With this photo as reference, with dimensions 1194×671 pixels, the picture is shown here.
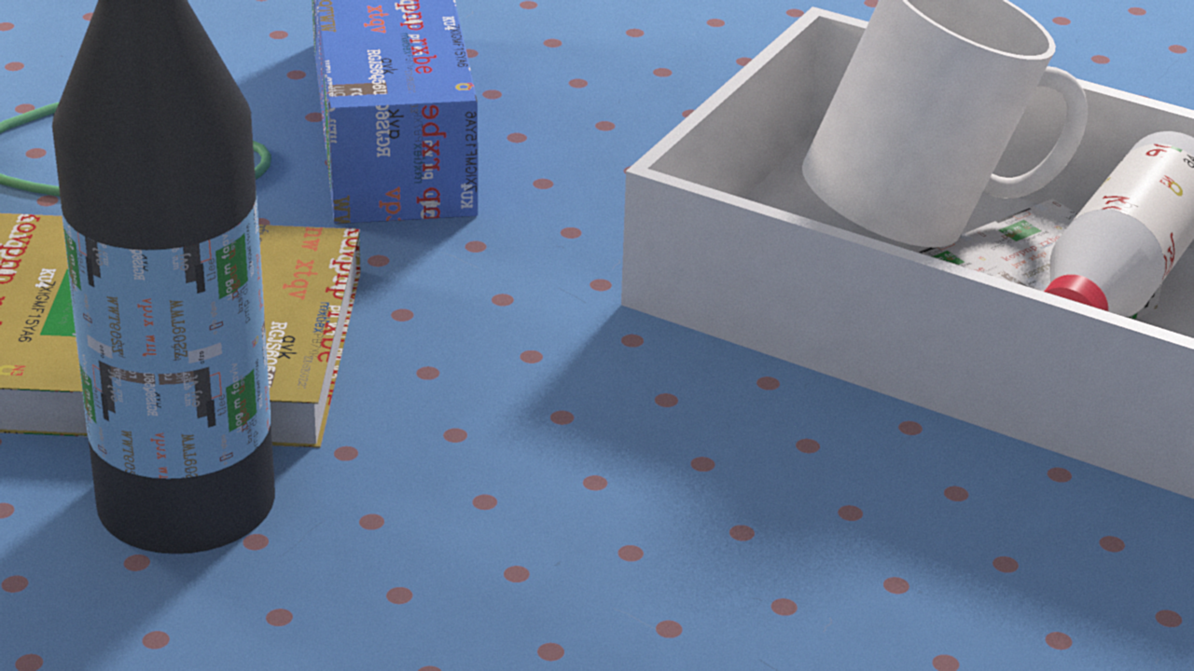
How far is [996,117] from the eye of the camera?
1.126 m

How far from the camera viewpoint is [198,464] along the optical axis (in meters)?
0.990

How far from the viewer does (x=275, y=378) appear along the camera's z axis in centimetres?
107.6

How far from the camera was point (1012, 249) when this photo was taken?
3.849ft

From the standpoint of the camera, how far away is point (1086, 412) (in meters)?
1.068

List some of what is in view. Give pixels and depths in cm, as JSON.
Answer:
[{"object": "box", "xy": [396, 109], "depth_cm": 119.7}, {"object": "mug", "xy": [937, 116], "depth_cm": 112.0}]

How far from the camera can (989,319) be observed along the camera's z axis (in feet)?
3.511

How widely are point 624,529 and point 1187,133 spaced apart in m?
0.369

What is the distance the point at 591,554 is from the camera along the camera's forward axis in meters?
1.020

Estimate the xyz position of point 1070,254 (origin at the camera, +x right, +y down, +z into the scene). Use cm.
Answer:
(21.4, -3.6, 109.8)

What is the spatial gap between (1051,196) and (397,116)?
0.338 m

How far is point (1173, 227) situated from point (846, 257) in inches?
6.21

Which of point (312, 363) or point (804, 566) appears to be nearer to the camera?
point (804, 566)

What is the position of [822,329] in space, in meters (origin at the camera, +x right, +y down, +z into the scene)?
(0.104, -0.003, 1.120)

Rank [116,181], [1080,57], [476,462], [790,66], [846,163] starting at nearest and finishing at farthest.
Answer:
[116,181] < [476,462] < [846,163] < [790,66] < [1080,57]

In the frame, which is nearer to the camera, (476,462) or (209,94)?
(209,94)

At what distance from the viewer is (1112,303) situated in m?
1.089

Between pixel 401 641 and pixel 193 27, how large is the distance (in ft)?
0.840
